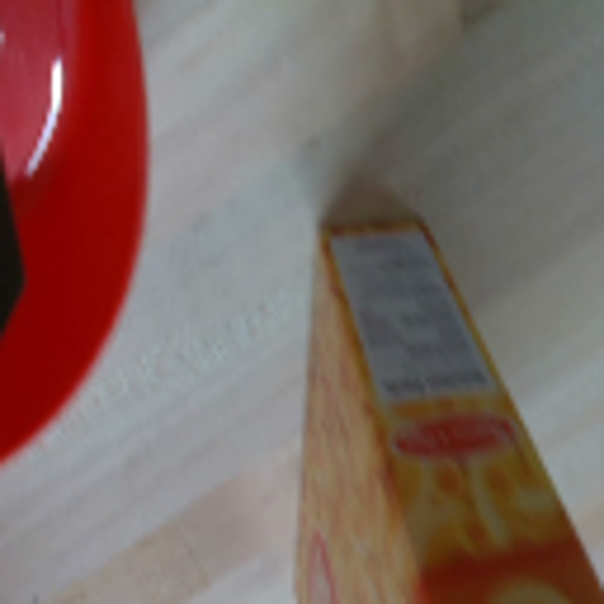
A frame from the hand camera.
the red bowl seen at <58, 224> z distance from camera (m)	0.13
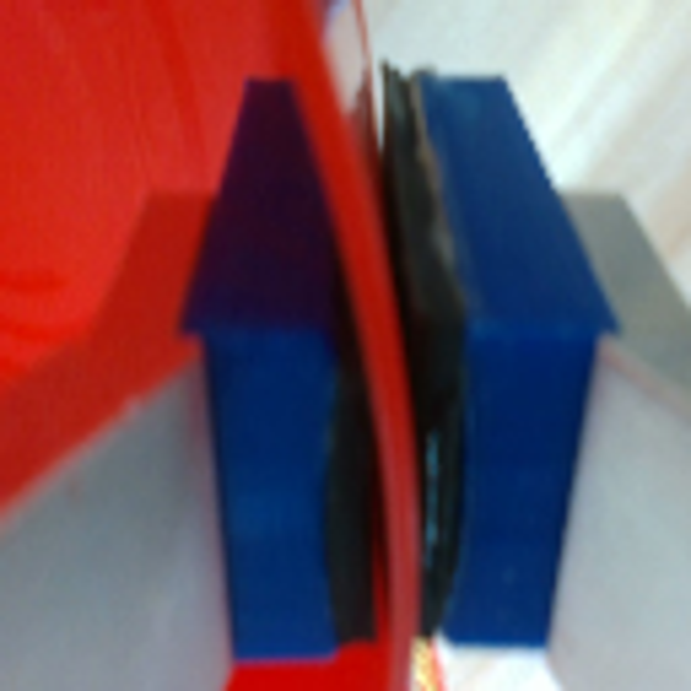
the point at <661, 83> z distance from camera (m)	0.37
